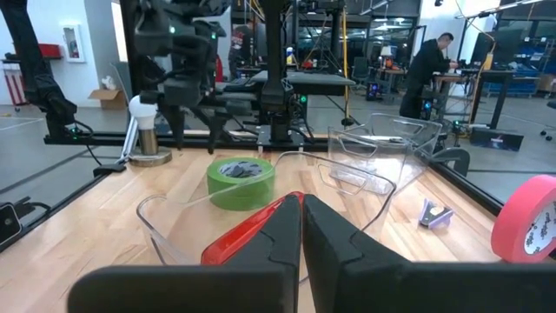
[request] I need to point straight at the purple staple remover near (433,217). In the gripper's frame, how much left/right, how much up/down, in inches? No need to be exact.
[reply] right: 9 inches, then down: 7 inches
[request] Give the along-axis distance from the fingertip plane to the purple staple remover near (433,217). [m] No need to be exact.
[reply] 0.28 metres
